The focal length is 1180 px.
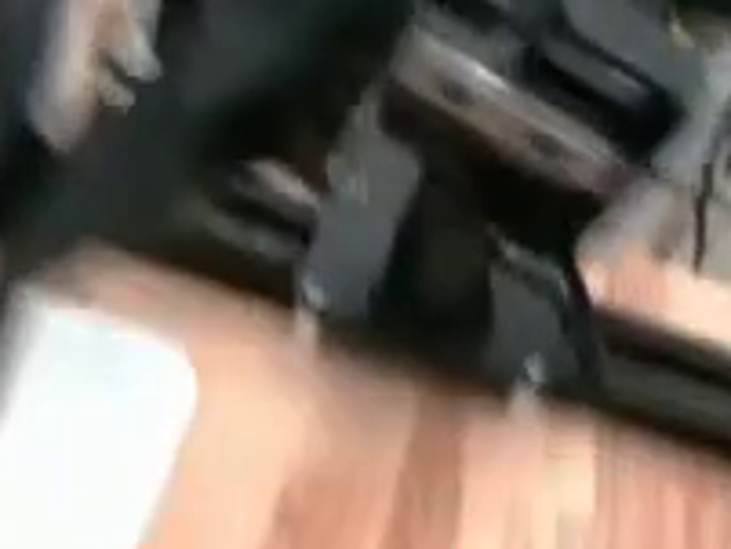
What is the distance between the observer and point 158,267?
57.1 cm

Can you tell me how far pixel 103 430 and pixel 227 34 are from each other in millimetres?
237

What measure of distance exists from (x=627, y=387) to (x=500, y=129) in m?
0.348

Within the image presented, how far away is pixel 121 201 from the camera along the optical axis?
19.1 cm

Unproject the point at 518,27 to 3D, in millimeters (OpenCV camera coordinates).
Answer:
(30, -47, 233)

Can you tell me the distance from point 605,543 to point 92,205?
36.0 centimetres

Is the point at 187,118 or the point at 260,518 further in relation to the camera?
the point at 260,518

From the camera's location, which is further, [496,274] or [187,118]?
[496,274]

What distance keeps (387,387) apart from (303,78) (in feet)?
1.116

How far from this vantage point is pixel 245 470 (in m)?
0.471

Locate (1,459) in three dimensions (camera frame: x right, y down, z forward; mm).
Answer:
(-127, 66, 426)

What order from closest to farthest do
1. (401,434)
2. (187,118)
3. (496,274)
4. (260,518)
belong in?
(187,118) < (260,518) < (401,434) < (496,274)

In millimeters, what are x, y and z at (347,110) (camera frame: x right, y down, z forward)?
(-3, -29, 222)

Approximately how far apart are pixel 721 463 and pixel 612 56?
0.377 meters

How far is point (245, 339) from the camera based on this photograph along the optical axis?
0.542m

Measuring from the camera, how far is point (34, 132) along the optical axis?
190 mm

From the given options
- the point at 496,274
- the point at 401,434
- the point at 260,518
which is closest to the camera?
the point at 260,518

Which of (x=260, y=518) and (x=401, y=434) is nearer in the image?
(x=260, y=518)

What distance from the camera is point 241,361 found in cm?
52.8

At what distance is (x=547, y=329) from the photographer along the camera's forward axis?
1.890 ft

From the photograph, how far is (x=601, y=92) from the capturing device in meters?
0.241

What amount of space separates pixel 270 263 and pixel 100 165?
375 mm

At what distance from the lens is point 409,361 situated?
0.563m
